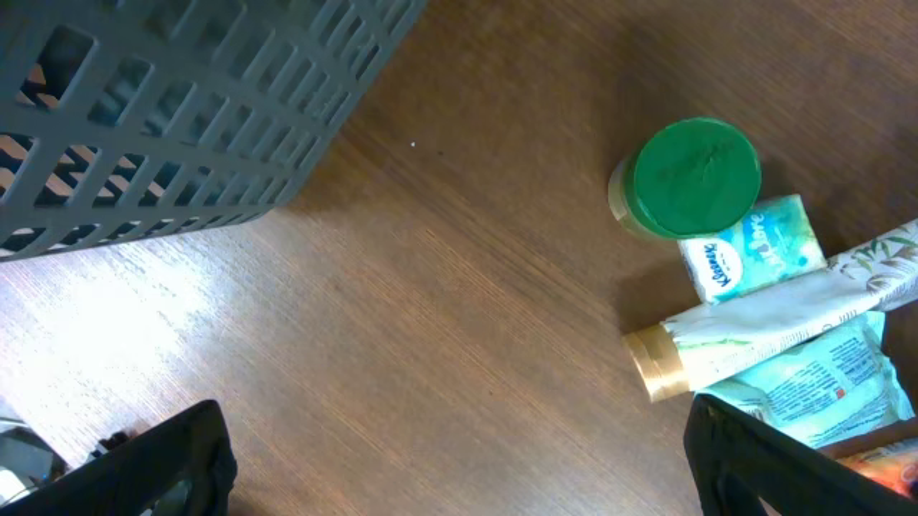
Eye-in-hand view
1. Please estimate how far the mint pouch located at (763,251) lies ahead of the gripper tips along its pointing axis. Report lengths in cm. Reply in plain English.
Approximately 19.9 cm.
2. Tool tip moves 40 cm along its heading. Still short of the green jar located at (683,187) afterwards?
No
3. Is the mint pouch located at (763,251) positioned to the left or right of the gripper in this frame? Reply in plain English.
It's right for the mint pouch located at (763,251).
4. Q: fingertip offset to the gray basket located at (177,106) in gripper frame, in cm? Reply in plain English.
The move is 11.4 cm left, 4.6 cm up and 12.2 cm forward.
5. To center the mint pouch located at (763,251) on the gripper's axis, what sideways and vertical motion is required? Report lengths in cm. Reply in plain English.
To center the mint pouch located at (763,251) on the tool axis, the gripper moves 19.4 cm right and 5.4 cm down.
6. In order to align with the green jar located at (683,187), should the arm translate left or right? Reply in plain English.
Pretty sure it's right.
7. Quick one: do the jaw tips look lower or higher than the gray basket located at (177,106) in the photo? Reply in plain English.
The jaw tips are lower in the photo.
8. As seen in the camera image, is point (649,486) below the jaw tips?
Yes.
